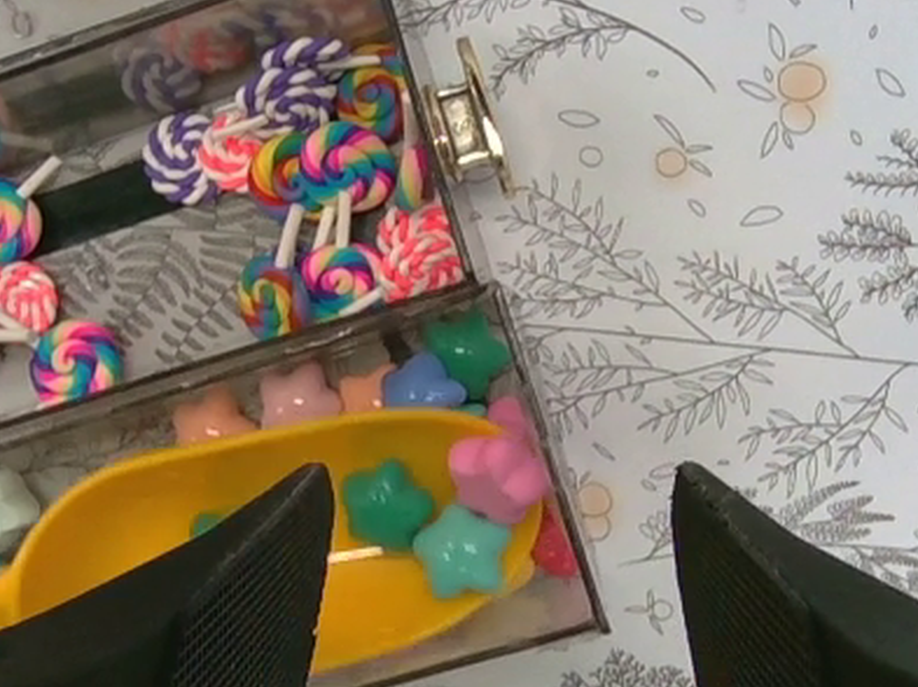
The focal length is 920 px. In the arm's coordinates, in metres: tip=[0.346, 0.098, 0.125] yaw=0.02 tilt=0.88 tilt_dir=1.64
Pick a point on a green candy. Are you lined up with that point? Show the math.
Green candy: at (384, 501)
Where the gripper would land, going straight down: (522, 450)
Gap right in the picture ~ -0.035 m
Gap up in the picture ~ -0.013 m
Picture right, in the arm's axes = (cos(yaw), sin(yaw)) = (cos(0.02), sin(0.02)) = (1.000, 0.020)
Picture up, in the arm's axes = (-sin(yaw), cos(yaw)) = (-0.020, 1.000)
Move = gap right * picture right + gap up * picture up = -0.035 * (1.000, 0.020) + (-0.013) * (-0.020, 1.000) = (-0.035, -0.014) m
New position = tip + move = (0.346, 0.098) + (-0.035, -0.014) = (0.311, 0.084) m
Distance to move = sqrt((-0.035)**2 + (-0.014)**2) = 0.038 m
Lined up (within 0.02 m)? 0.038 >= 0.02, so no
